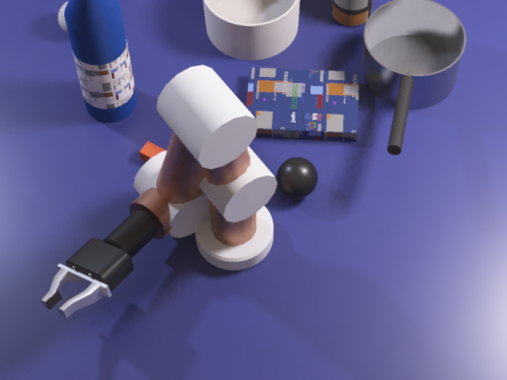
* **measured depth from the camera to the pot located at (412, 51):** 1.99 m
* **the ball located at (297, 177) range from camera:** 1.79 m
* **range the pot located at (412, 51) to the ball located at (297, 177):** 0.37 m
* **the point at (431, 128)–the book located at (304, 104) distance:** 0.22 m
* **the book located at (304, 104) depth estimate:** 1.91 m
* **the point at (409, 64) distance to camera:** 1.98 m
